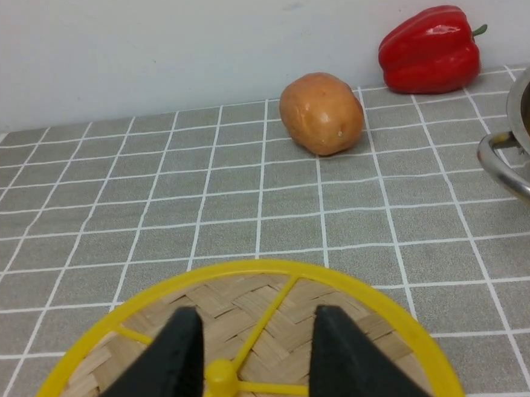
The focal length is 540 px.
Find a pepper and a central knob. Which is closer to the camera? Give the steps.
Pepper: pixel (429, 51), depth ≈ 47.7 cm
Central knob: pixel (222, 380), depth ≈ 25.1 cm
Depths: 25.1 < 47.7
Answer: central knob
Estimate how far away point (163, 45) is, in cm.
52.4
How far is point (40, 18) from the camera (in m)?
0.51
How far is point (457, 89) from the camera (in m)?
0.50
